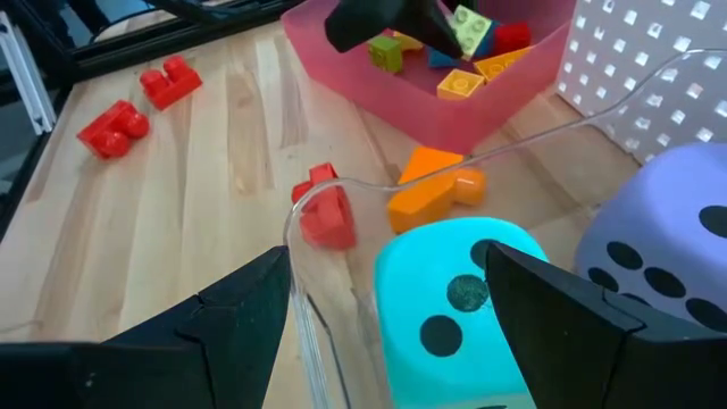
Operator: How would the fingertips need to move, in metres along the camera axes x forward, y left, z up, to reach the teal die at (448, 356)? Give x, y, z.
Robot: (0.039, -0.024, -0.043)
